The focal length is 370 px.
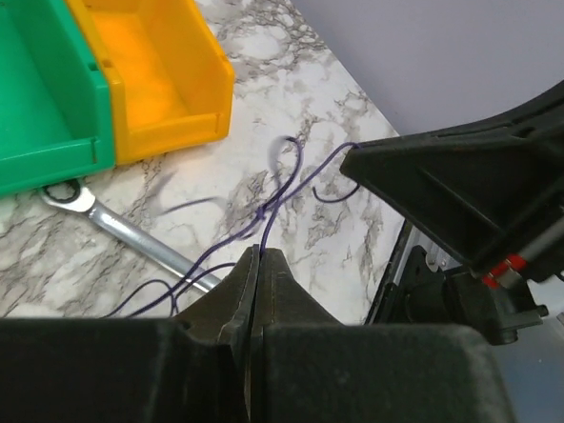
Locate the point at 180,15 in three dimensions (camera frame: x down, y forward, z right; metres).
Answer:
(-0.187, 0.353, -0.097)

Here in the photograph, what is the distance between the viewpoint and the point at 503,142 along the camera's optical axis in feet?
0.528

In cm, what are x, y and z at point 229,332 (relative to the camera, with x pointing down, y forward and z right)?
(2.2, 6.7, -0.9)

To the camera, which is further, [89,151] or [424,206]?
[89,151]

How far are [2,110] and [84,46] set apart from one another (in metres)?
0.089

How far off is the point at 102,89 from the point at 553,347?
87.0 cm

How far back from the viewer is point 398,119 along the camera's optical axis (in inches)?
25.91

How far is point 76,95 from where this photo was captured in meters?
0.278

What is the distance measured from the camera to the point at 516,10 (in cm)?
49.6

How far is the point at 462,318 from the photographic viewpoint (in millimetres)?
414

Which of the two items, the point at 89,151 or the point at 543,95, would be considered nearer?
the point at 543,95

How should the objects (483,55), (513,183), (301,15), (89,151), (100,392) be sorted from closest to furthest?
(100,392) < (513,183) < (89,151) < (483,55) < (301,15)

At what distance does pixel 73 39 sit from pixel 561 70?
0.595 m

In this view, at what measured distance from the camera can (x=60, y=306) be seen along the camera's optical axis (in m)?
0.267

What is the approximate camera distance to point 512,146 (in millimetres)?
160

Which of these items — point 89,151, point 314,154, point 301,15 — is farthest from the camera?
point 301,15

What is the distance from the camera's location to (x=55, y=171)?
26.5 centimetres

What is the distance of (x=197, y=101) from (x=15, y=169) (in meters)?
0.183

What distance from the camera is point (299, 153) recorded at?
1.570ft

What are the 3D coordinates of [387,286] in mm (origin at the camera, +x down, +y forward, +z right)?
(99, 494, 140)

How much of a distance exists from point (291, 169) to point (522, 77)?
14.85 inches

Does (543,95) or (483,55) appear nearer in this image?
(543,95)

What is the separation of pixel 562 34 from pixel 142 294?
0.601 m
